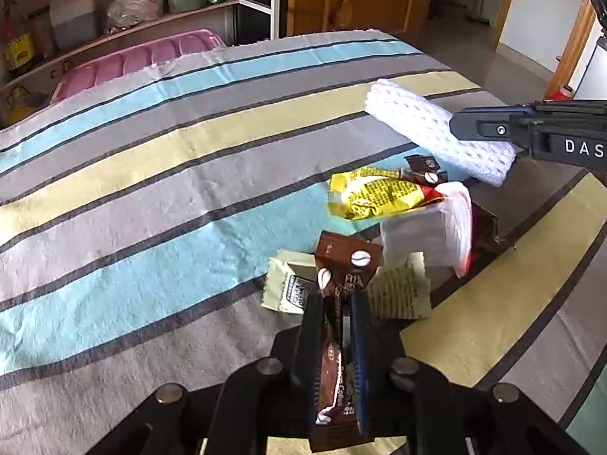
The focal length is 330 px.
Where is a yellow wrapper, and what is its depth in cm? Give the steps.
Pixel: (377, 198)
Opposite edges: (327, 199), (419, 184)
Apparent span = √((419 − 327)² + (199 − 184)²) = 93 px
True span ≈ 5.3 cm
Distance from the camera = focal length × true span / apparent span = 330 × 5.3 / 93 = 18.8 cm
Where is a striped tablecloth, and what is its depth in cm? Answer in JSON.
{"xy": [127, 224], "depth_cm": 16.8}
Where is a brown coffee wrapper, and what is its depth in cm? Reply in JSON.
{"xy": [348, 262], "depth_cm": 12.5}
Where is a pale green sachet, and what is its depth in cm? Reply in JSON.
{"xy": [287, 288], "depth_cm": 13.8}
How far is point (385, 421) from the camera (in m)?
0.065
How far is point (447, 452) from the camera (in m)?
0.048
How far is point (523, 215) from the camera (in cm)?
20.7
